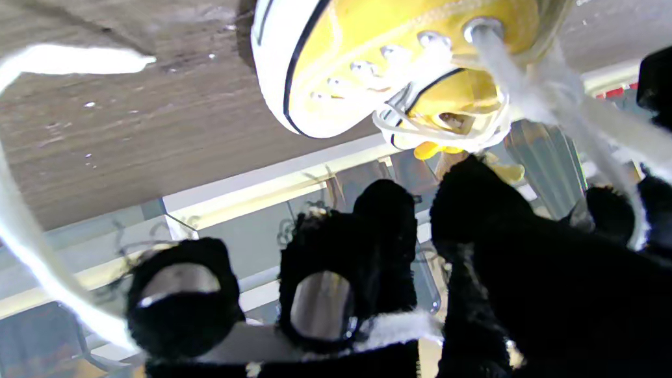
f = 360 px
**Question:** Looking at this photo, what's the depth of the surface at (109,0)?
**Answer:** Looks like 5.0 inches.

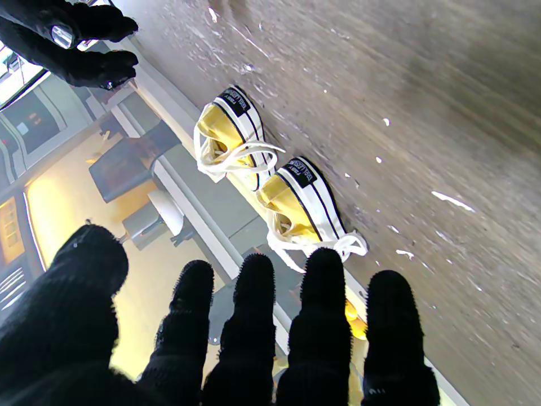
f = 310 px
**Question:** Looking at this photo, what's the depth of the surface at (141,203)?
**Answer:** Looks like 28.0 inches.

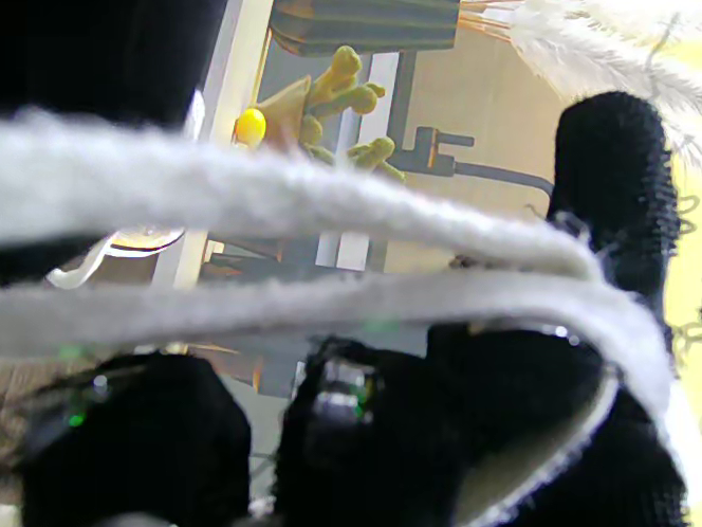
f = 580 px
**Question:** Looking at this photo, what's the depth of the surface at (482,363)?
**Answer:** Looks like 3.4 inches.

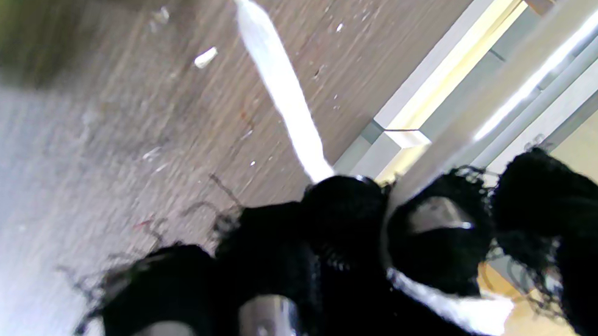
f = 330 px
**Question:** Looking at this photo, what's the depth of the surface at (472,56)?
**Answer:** Looks like 15.9 inches.

